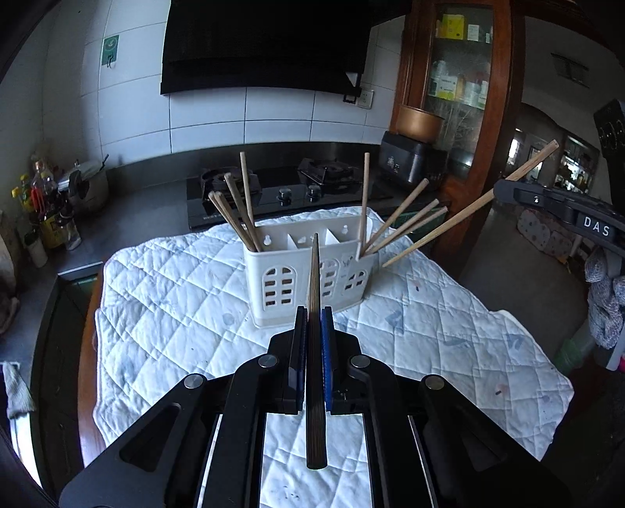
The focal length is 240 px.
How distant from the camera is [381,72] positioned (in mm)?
1032

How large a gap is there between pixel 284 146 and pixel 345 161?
1.200ft

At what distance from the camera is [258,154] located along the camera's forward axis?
1015 millimetres

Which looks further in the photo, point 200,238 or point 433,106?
point 433,106

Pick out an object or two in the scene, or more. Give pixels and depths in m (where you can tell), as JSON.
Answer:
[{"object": "white utensil holder", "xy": [304, 273]}, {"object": "wooden cabinet", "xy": [461, 98], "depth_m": 0.872}, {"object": "quilted white cloth", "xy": [168, 297], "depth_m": 0.373}]

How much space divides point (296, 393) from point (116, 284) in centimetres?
50.1

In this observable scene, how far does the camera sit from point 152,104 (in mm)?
666

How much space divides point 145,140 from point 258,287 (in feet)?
3.021

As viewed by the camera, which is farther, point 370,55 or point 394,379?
point 370,55

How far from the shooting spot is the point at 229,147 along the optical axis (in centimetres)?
93.3

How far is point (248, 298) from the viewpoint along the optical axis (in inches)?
15.74

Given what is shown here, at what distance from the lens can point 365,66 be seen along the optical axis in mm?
972

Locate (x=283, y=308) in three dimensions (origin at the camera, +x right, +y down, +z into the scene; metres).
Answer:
(-0.047, 0.080, 0.344)

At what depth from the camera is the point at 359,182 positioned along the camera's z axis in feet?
3.244

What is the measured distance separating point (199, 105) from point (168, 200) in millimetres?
430

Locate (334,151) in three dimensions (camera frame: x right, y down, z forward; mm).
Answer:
(98, -530, 1187)

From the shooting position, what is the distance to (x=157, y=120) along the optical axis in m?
0.718
